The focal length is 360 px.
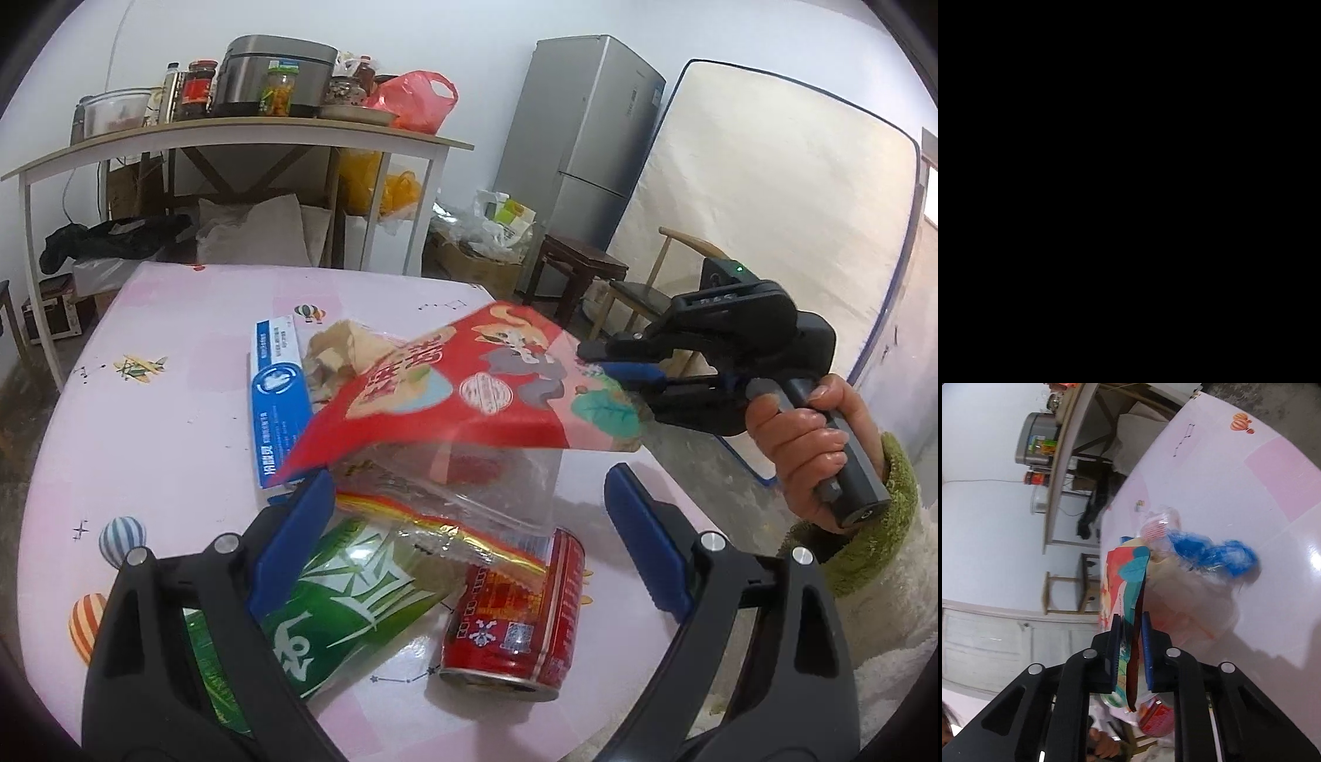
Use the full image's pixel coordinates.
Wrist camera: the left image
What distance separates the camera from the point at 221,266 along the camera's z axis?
0.467 meters

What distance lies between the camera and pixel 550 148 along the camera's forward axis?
1631 mm

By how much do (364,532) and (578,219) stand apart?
6.500 ft

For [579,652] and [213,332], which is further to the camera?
[213,332]

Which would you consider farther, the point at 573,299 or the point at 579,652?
the point at 573,299

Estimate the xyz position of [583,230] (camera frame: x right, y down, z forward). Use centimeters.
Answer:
(63.0, -80.4, 184.9)

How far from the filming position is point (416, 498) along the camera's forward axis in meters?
0.159

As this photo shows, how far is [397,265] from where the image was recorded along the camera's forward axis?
5.294 feet

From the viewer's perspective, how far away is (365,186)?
146.3cm

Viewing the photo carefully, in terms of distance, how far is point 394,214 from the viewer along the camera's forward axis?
1.558m

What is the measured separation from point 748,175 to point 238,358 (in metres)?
1.946

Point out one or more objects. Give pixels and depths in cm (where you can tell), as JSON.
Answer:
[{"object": "leaning mattress", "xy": [762, 224], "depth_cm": 110.2}, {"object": "shelf table", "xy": [235, 136], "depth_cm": 46.5}, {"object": "grey fridge", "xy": [581, 129], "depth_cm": 143.9}, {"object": "pink table", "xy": [177, 411], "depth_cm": 23.1}, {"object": "green wrapper", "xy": [329, 605], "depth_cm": 12.1}, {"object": "red snack bag", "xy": [469, 399]}]

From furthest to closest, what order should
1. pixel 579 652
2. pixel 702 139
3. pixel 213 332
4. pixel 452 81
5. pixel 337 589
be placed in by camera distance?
pixel 452 81
pixel 702 139
pixel 213 332
pixel 579 652
pixel 337 589

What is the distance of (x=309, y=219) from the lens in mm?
1154

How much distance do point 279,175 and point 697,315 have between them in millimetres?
1692

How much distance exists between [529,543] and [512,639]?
5.0 centimetres

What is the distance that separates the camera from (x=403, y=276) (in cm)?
57.8

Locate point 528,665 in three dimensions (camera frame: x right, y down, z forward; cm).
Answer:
(2.4, 12.0, 11.1)
